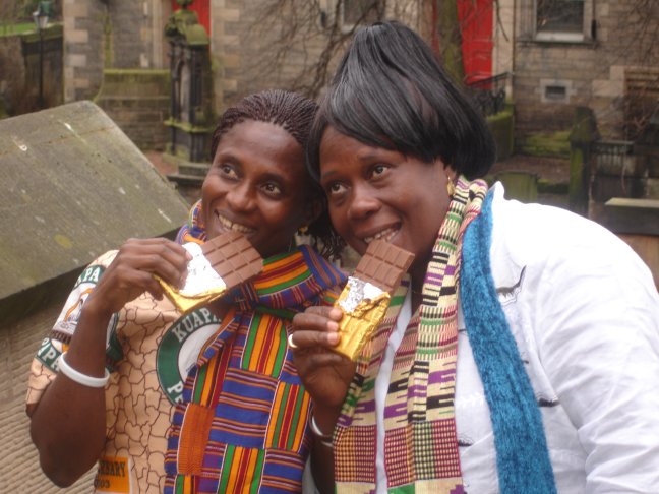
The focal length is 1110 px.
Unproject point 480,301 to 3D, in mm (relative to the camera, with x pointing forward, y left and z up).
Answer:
(2111, -288, -104)

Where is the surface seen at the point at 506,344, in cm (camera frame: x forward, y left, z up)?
(205, -33, -18)

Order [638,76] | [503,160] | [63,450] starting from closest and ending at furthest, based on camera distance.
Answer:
[63,450]
[638,76]
[503,160]

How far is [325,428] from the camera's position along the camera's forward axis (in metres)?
2.41

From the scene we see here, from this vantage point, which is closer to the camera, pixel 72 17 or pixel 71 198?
pixel 71 198

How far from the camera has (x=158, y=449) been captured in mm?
2545

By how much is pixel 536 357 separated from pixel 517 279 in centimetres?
16

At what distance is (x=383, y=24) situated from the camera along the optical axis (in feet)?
7.87

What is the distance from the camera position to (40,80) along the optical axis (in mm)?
28562

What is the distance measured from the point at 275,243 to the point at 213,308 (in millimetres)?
216

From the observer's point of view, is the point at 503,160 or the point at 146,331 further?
the point at 503,160

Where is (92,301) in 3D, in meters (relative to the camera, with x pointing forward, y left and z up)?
(2.42, 0.52, -0.12)

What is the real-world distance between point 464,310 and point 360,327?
210 millimetres

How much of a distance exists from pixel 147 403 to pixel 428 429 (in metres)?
0.76

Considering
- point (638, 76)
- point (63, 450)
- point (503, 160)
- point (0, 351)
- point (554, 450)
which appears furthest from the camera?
point (503, 160)

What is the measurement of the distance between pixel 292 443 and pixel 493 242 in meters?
0.71

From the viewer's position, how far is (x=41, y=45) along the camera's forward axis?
1096 inches

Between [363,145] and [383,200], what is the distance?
0.39 ft

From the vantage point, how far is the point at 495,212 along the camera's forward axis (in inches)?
88.9

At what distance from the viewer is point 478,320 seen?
211cm

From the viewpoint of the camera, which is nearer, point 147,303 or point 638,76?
point 147,303

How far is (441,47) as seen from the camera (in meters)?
12.7

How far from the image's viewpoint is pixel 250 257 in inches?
98.0
